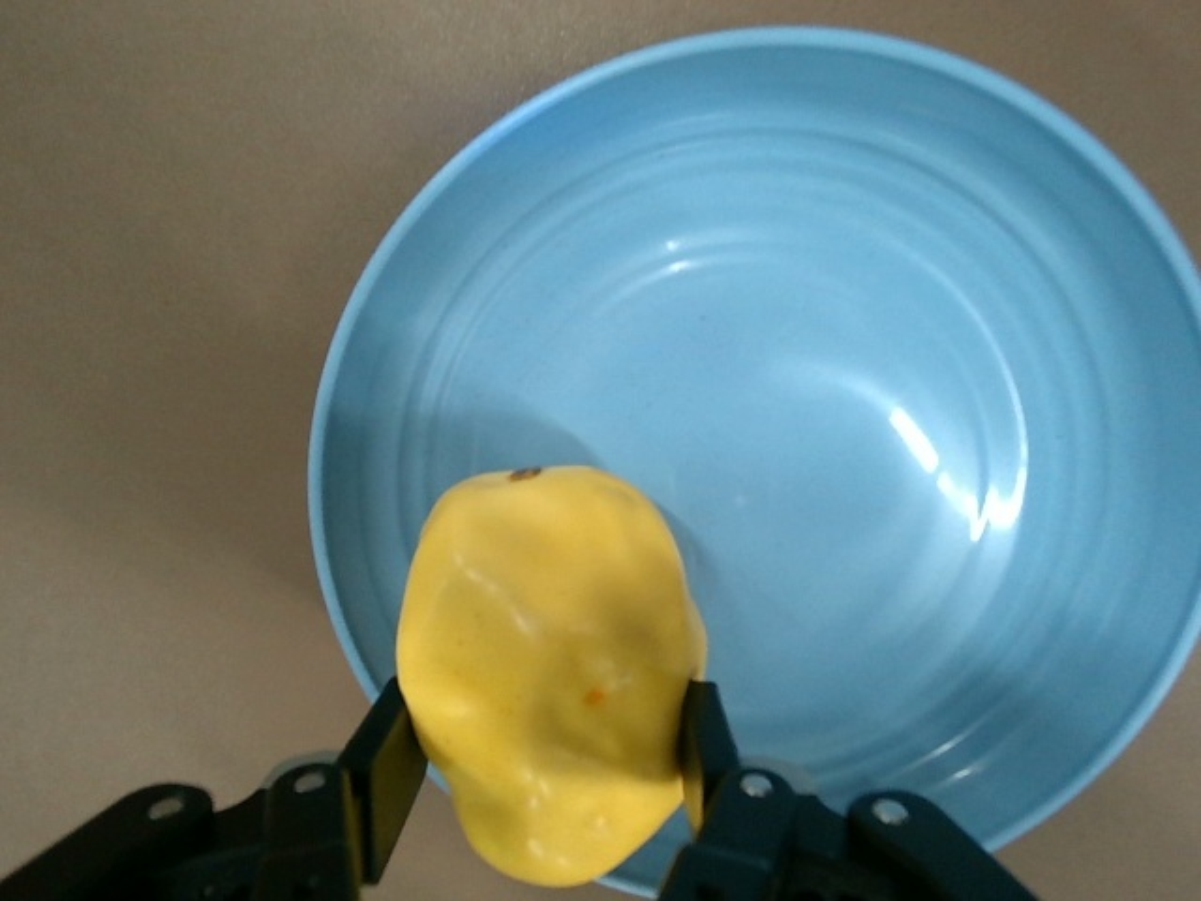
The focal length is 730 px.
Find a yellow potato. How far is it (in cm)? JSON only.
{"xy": [552, 674], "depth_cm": 13.6}
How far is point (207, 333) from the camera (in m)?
0.183
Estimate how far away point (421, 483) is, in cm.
17.4
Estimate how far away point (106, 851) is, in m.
0.098
